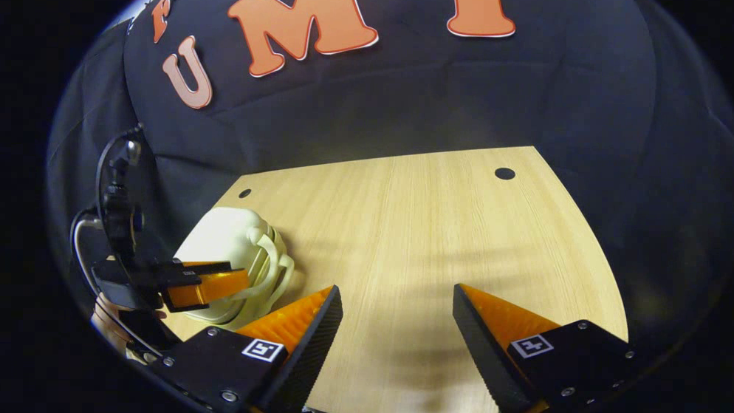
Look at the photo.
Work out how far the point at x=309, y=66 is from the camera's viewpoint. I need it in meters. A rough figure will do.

Measured from the camera, the point at x=309, y=66 is 0.49 m away.

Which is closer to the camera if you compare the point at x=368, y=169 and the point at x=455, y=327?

For the point at x=368, y=169 versus the point at x=455, y=327, closer to the camera is the point at x=455, y=327.

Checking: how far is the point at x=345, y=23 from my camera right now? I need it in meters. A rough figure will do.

The estimated depth of the point at x=345, y=23 from the camera is 0.38 m.

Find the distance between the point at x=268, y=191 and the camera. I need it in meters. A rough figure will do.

The distance between the lens and the point at x=268, y=191 is 0.77 m.

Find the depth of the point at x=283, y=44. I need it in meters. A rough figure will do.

The image puts the point at x=283, y=44 at a depth of 0.44 m.

